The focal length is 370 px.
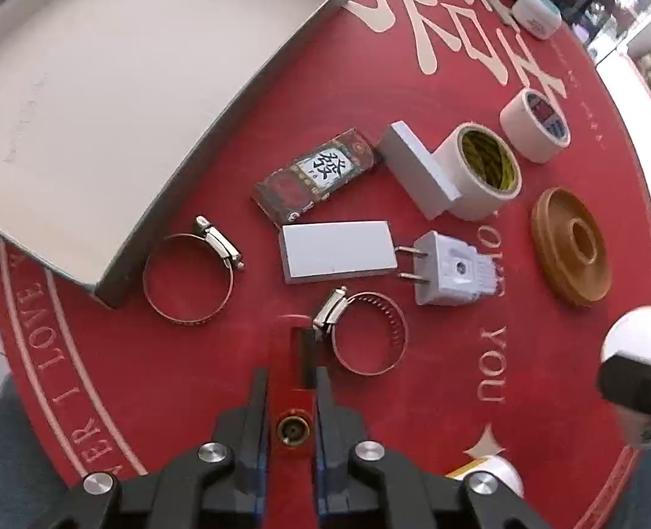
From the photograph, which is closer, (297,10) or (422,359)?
(422,359)

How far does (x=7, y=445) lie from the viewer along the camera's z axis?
11.3cm

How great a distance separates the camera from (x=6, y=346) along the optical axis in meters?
0.112

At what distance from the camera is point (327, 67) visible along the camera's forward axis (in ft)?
0.695

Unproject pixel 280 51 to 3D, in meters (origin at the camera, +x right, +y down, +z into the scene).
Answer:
(-0.019, -0.102, 0.157)

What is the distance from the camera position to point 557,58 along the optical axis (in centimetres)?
36.6

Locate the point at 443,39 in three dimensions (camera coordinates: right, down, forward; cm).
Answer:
(10.6, -19.5, 27.0)

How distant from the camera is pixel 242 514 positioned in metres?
0.061

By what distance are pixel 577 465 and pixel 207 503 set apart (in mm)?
242

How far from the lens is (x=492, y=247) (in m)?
0.203

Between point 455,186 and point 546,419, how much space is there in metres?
0.146

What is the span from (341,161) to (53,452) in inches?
7.24

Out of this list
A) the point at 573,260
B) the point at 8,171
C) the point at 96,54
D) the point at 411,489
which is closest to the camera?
the point at 411,489

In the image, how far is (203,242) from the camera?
0.142 m

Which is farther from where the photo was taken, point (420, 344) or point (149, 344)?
point (420, 344)

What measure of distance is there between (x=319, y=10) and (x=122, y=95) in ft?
0.387

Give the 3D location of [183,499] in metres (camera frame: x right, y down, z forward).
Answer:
(-0.026, 0.045, 0.057)

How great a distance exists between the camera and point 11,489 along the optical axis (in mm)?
99

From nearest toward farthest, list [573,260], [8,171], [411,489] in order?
[411,489] < [8,171] < [573,260]

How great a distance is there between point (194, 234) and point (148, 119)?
70mm

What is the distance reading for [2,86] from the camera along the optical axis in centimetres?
14.0

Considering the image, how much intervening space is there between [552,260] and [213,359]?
0.201m
